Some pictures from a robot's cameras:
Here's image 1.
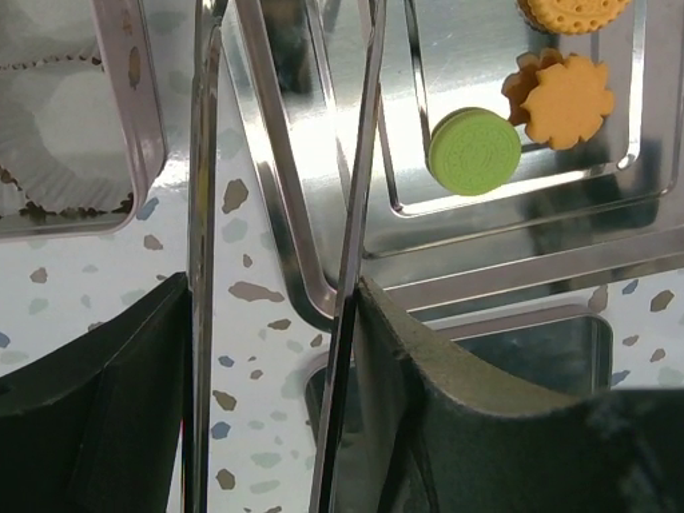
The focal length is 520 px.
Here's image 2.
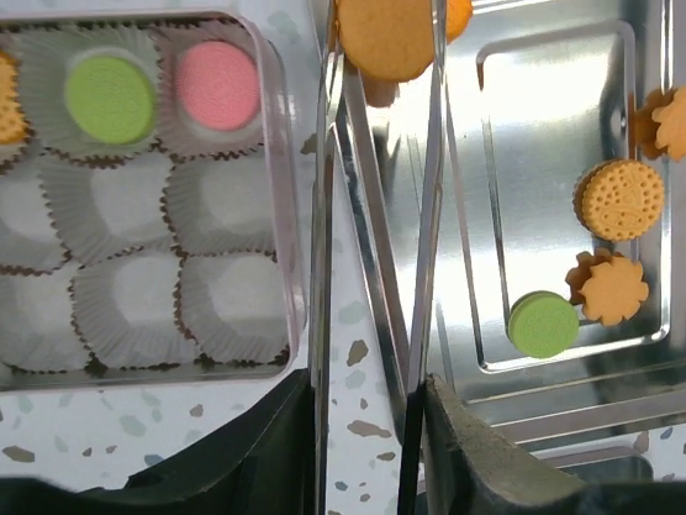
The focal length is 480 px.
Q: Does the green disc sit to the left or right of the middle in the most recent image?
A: left
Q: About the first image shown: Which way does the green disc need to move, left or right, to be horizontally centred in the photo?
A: left
